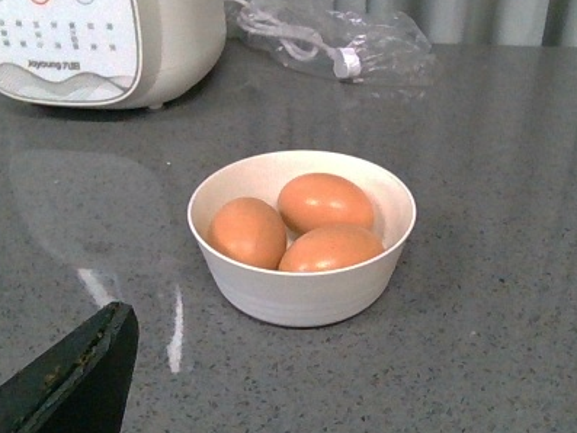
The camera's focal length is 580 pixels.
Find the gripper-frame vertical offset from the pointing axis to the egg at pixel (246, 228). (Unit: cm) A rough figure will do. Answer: 9 cm down
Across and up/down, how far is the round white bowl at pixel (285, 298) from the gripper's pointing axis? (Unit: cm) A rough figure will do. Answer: 2 cm left, 11 cm down
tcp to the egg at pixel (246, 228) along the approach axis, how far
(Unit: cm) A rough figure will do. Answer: approx. 17 cm
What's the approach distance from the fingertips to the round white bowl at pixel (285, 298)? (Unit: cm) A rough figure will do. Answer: approx. 13 cm
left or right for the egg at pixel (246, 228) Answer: left
